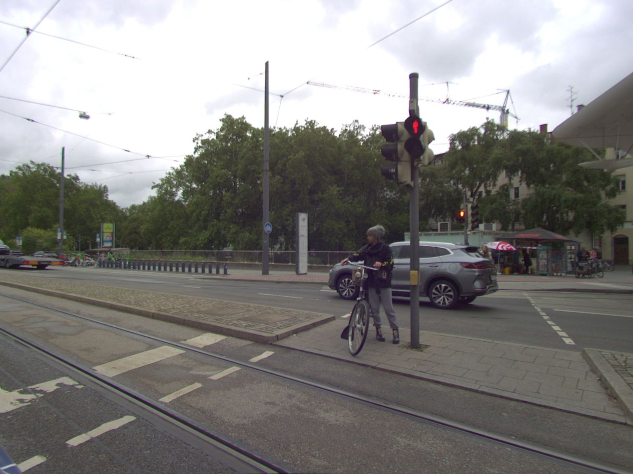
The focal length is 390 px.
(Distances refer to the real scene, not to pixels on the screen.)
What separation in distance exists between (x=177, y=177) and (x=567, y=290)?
213 feet

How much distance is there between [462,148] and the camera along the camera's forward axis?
52.3 metres

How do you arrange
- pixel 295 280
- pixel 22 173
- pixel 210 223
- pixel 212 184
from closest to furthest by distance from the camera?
pixel 295 280, pixel 212 184, pixel 210 223, pixel 22 173

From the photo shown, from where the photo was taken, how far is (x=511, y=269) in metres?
9.34

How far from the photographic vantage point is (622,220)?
40.8 meters

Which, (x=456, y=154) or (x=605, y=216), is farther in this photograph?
(x=456, y=154)

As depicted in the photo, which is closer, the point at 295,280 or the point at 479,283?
the point at 479,283

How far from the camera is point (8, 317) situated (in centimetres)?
744

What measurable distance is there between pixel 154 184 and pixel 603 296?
2719 inches

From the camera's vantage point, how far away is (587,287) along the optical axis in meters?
15.4

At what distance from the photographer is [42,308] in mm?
8611

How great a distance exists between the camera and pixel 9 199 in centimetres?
7354

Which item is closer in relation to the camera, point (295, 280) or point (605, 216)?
point (295, 280)

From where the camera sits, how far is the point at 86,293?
34.6 ft

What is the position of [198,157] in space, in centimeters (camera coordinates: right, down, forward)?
(-2168, -1420, 7069)

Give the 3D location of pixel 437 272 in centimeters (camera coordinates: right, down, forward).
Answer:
(298, 85, 1002)

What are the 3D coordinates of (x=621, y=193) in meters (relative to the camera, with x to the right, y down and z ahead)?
(36.70, -5.10, 50.35)

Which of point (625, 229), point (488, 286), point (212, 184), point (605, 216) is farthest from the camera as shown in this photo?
point (212, 184)

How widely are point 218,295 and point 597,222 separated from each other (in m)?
42.4

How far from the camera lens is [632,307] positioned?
10.5 meters

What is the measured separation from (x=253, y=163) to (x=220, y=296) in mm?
53042

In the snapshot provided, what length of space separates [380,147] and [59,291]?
10.4 metres

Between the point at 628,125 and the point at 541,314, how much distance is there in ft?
41.0
